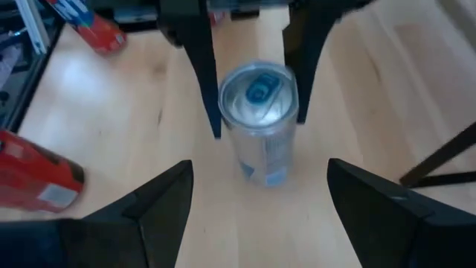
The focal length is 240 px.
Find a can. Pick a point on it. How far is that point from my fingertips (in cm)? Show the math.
Where the fingertips would meet: pixel (261, 175), depth: about 10.9 cm
Can: pixel (42, 178), depth: about 23.8 cm
Forward = object depth - fingertip depth = 23.8 - 10.9 = 12.9 cm
Right of the fingertips: about -20.4 cm
Down from the fingertips: about 2.6 cm
Distance = sqrt(forward^2 + right^2 + down^2) = sqrt(12.9^2 + (-20.4)^2 + 2.6^2) = 24.3 cm
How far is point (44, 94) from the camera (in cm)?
39.1
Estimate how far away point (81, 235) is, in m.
0.04
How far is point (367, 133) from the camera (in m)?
0.27
